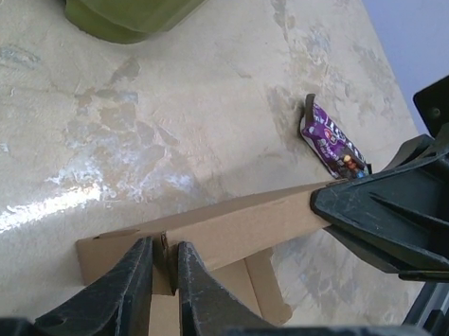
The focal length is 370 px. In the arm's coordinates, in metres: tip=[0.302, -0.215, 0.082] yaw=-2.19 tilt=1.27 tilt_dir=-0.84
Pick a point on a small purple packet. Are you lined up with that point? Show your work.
Small purple packet: pixel (331, 138)
Going straight down, the gripper lands at: (164, 248)
Offset right in the picture ≈ 0.236 m
Offset up in the picture ≈ 0.150 m
Picture right, in the arm's axes = (cos(yaw), sin(yaw)) = (cos(-2.19), sin(-2.19)) = (-0.580, -0.814)
Picture up, in the arm's axes = (-sin(yaw), cos(yaw)) = (0.814, -0.580)
Move = offset right × picture right + offset up × picture up = 0.236 × (-0.580, -0.814) + 0.150 × (0.814, -0.580) = (-0.015, -0.279) m
Goal = tip + move = (0.302, -0.215) + (-0.015, -0.279) = (0.287, -0.494) m
Length of the move = √((-0.015)² + (-0.279)²) = 0.279 m
Lined up (within 0.02 m)? 0.279 ≥ 0.02, so no
